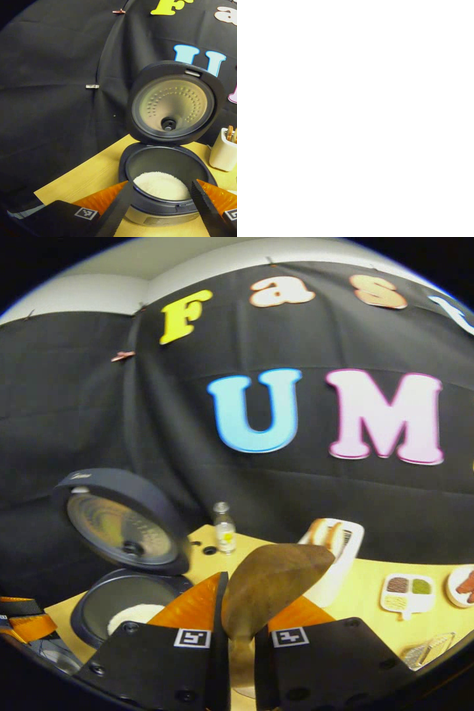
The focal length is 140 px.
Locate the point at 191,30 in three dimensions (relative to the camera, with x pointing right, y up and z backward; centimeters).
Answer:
(40.7, 68.1, -59.9)

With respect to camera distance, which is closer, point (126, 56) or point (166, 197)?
point (166, 197)

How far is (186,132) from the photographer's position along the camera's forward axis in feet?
1.104

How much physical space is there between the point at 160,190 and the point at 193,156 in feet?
0.471

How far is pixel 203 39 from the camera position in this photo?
22.55 inches

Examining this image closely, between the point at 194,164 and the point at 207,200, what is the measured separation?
0.271 meters

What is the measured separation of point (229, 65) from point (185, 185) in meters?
0.798

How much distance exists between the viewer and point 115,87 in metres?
0.934

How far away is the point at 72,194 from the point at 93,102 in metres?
0.784

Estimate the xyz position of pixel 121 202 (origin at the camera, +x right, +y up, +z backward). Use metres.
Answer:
(-0.005, -0.084, -0.098)

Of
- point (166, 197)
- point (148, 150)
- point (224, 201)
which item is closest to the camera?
point (224, 201)

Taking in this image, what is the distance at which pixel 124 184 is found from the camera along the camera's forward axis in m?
0.133

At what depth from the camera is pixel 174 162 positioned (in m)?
0.347

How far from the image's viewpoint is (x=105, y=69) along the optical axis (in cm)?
93.7

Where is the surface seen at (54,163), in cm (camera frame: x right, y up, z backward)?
(-47.7, -33.5, -80.2)

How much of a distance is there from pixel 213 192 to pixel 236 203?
0.030 m

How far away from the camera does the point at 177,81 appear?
24.4 cm

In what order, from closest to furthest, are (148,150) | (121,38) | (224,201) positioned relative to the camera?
(224,201) → (148,150) → (121,38)

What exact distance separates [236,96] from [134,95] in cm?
71.2

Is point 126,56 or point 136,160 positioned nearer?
point 136,160

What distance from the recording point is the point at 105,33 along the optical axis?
808mm

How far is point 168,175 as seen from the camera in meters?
0.361

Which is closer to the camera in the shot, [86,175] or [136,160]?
[136,160]
